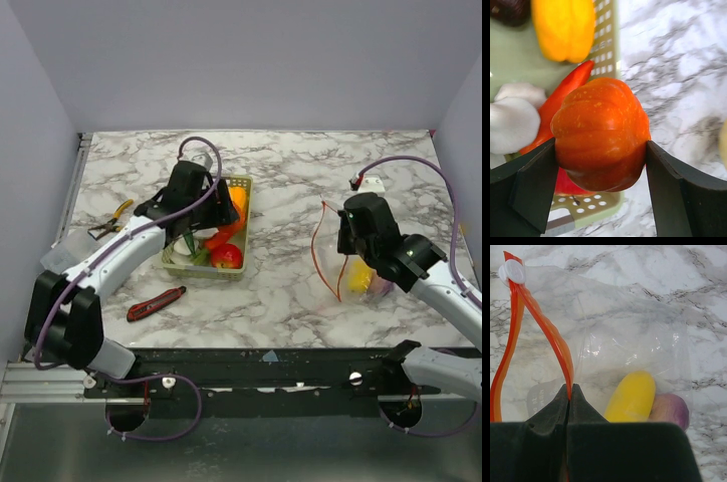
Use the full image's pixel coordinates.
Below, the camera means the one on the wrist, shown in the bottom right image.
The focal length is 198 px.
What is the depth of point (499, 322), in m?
0.35
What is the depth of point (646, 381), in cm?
27.6
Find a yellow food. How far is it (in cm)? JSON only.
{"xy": [631, 396], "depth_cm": 26.0}
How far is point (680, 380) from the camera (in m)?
0.33
